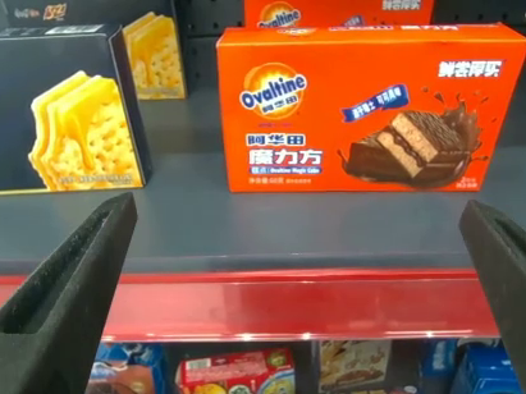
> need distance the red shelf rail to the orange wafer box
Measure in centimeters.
Roughly 13 cm.
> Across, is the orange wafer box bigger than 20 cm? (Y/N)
N.
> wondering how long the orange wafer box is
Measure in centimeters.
Roughly 17 cm.
